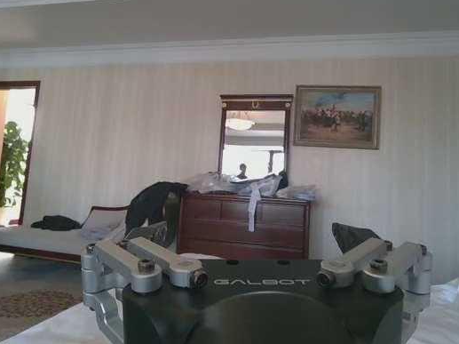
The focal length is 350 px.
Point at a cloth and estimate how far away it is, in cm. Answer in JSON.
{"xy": [145, 208], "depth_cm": 286.4}
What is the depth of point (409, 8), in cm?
287.8
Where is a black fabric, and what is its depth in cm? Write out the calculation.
Pixel: (56, 222)
Endpoints: (33, 223), (78, 223)
Apparent size = 78 − 33 = 45 px
Actual size ≈ 46.2 cm
Depth = focal length × actual size / apparent size = 350 × 46.2 / 45 = 359.3 cm
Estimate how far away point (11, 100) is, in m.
4.901
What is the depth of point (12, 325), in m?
2.147
